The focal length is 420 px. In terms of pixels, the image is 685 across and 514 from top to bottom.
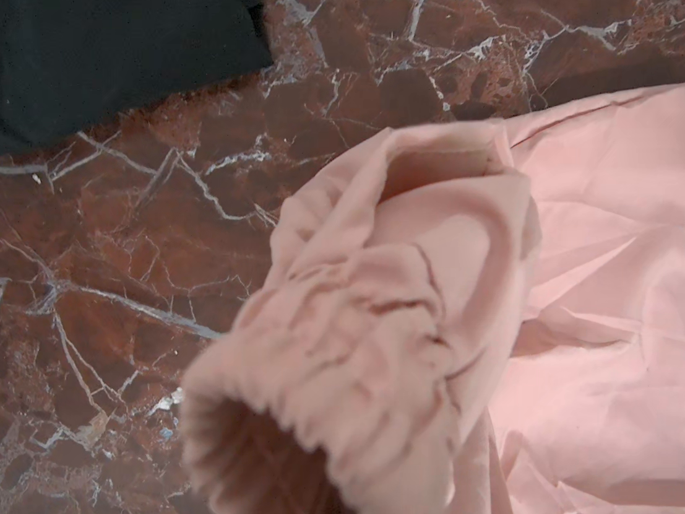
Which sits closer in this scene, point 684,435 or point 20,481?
point 684,435

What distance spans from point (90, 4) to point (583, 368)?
1.419ft

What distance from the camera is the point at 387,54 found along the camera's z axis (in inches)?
13.00

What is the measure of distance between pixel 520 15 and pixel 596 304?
8.22 inches

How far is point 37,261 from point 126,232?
84 millimetres

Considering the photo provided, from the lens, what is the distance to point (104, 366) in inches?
13.72

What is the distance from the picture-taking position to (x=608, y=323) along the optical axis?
0.302 m

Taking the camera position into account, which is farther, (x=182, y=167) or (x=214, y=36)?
(x=182, y=167)

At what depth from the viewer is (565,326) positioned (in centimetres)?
30.4

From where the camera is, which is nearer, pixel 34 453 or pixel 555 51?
pixel 555 51

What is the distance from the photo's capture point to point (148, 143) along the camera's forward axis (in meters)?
0.346

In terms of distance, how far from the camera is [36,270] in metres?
0.353

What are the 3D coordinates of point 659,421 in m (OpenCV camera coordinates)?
(0.233, 0.114, 0.302)

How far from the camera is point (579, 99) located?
0.318 metres

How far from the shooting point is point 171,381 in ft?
1.127

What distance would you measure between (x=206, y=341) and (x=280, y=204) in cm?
12.2

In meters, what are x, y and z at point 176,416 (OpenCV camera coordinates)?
(-0.140, 0.126, 0.343)

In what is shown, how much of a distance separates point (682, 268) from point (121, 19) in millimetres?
436

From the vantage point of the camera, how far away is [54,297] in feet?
1.156

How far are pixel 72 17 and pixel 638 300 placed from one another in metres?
0.450

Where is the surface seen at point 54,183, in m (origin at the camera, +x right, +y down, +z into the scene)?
(-0.244, -0.057, 0.352)
